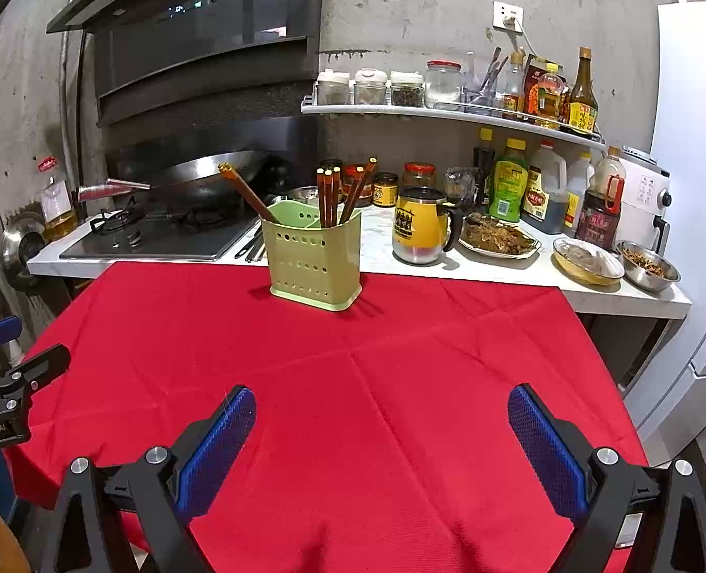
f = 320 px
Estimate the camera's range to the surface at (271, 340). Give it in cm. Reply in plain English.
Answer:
From the viewpoint of this photo, the surface at (271, 340) is 41.7 centimetres away.
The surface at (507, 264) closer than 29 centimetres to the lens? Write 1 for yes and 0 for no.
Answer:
0
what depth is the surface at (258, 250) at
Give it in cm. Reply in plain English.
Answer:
The surface at (258, 250) is at a depth of 64.7 centimetres.
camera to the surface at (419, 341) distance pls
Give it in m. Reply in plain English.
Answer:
The camera sees the surface at (419, 341) at a depth of 0.413 metres.
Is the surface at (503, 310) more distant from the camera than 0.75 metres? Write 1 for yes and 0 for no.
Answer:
0
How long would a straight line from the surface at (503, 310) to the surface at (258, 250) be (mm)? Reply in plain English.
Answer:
The 3D distance between the surface at (503, 310) and the surface at (258, 250) comes to 487 millimetres.
